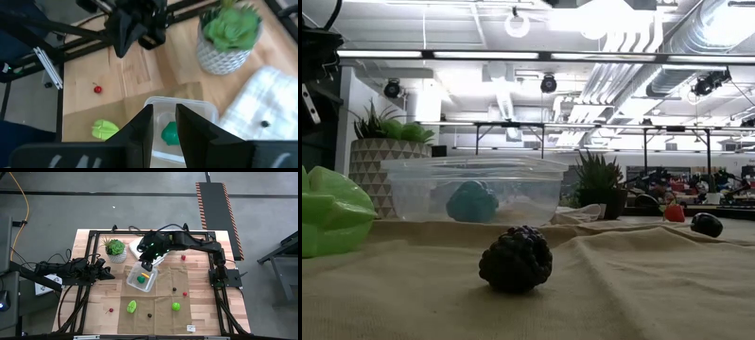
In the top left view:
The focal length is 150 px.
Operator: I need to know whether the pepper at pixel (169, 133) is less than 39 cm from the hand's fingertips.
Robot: yes
